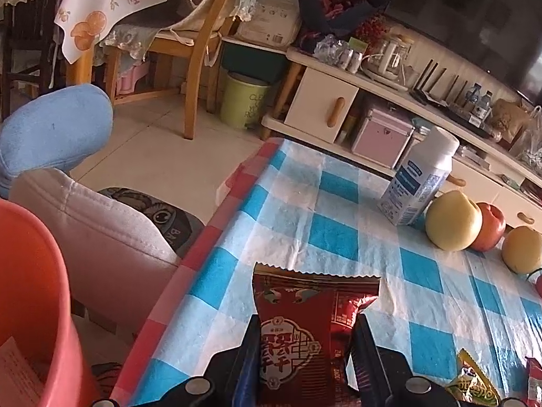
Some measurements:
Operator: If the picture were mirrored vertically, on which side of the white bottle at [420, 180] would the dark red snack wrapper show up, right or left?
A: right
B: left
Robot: B
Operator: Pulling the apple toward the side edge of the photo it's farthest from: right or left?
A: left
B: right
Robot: A
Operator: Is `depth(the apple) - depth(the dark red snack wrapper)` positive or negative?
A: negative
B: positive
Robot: B
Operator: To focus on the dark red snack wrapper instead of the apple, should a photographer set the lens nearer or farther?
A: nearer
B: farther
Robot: A
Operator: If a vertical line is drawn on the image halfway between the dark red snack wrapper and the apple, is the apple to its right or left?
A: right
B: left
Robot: A
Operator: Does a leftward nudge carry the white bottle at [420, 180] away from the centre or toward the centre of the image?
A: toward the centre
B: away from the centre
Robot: A
